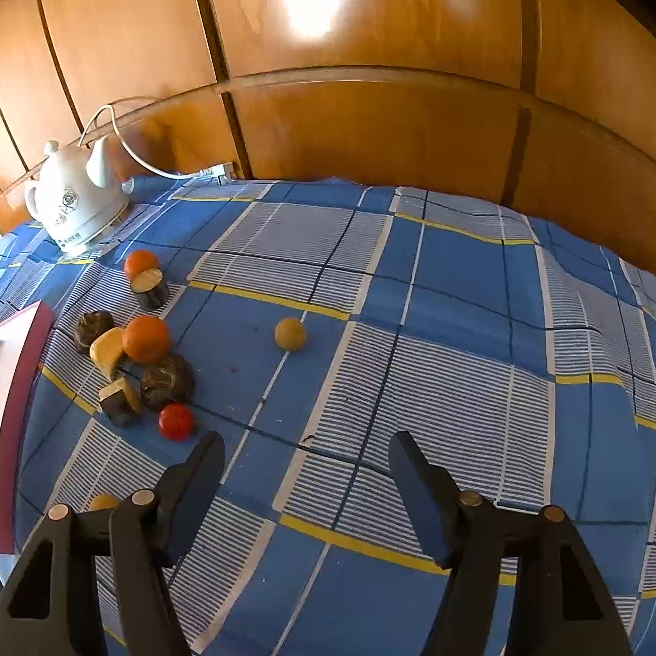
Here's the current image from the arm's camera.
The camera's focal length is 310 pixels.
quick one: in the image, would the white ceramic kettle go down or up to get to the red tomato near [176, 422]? down
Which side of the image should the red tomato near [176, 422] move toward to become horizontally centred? right
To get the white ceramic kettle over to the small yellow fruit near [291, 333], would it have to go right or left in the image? right
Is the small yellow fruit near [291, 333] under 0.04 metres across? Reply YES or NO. YES
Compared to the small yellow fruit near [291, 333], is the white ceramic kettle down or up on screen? up
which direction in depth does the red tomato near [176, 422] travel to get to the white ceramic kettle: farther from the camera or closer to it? farther
